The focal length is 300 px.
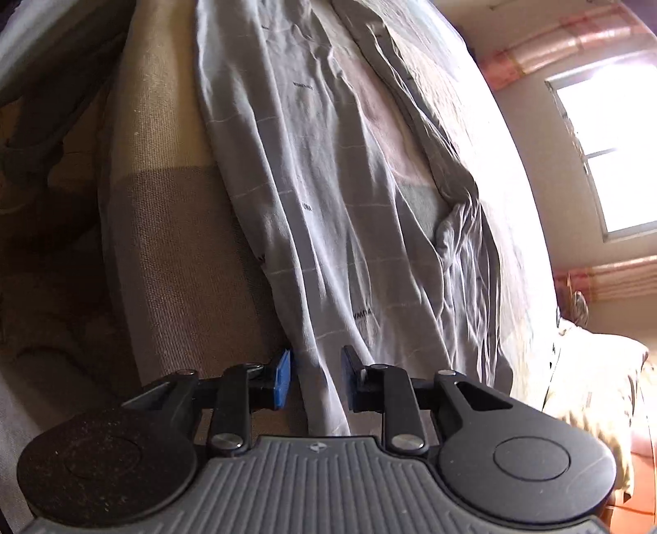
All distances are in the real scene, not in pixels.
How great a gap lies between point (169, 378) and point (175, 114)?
0.158 metres

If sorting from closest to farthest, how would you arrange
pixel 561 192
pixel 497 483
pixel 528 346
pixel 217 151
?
1. pixel 497 483
2. pixel 217 151
3. pixel 528 346
4. pixel 561 192

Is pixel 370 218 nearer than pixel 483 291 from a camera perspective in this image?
Yes

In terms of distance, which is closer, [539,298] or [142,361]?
[142,361]

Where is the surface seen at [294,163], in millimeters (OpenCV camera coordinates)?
(-16, -81, 198)

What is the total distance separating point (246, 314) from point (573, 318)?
77.13 inches

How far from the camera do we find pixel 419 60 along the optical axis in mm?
454

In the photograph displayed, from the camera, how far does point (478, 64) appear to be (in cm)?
181.8

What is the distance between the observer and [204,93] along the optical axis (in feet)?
0.530

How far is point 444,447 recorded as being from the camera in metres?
0.053

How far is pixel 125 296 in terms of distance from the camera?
138mm

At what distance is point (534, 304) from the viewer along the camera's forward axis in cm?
65.4

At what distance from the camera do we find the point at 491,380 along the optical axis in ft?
1.178

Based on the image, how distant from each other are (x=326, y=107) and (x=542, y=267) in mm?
1058

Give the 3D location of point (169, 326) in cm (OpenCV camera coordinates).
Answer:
(-7.4, 2.2, 14.0)

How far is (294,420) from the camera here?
0.153m

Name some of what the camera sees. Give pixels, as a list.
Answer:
- window (616, 156)
- pillow (591, 382)

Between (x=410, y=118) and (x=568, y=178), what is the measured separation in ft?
7.833
